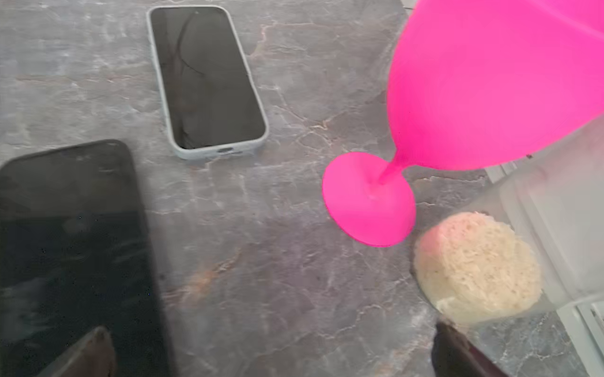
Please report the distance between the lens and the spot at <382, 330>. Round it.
8 inches.
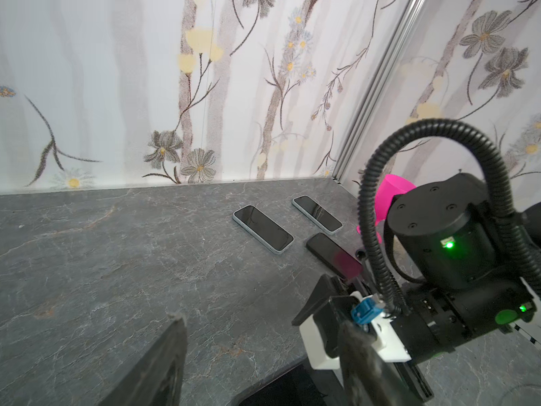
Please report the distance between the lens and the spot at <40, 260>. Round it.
13 inches.
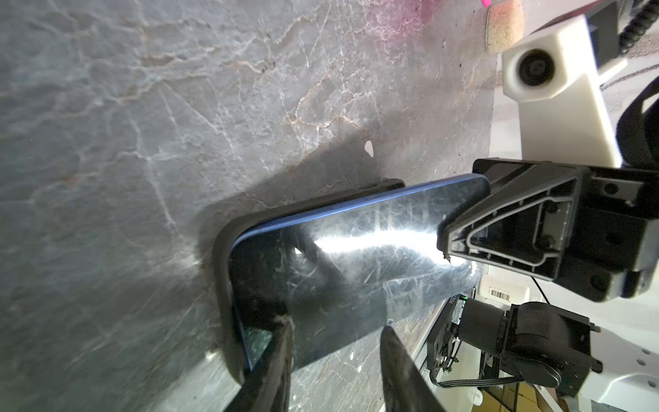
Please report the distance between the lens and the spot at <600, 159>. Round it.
5 inches.
